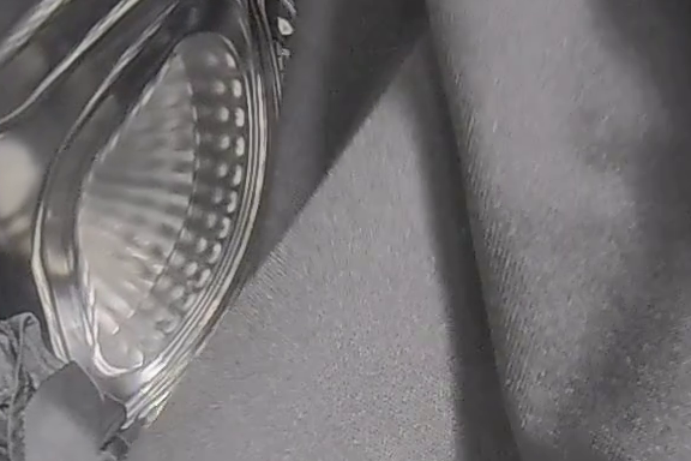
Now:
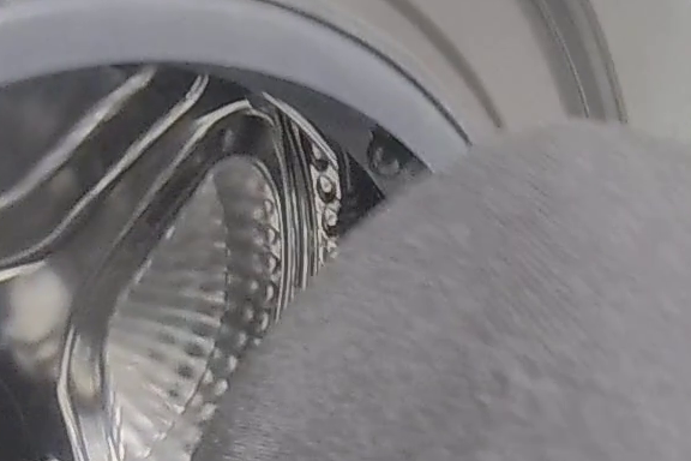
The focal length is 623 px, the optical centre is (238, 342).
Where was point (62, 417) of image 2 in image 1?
[37, 292]
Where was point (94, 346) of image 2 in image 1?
[65, 225]
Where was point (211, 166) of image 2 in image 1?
[177, 42]
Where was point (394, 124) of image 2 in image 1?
out of view
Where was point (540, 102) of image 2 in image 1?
out of view
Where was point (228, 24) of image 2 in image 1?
out of view
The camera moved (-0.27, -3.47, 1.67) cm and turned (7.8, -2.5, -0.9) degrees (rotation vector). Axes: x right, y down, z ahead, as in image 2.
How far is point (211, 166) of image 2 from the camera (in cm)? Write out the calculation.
Same point in image 1: (177, 42)
Lens distortion: too large to triangulate
Estimated depth: about 48.4 cm
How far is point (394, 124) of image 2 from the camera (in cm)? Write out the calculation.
Same point in image 1: out of view, so can't triangulate
Estimated depth: about 16.5 cm
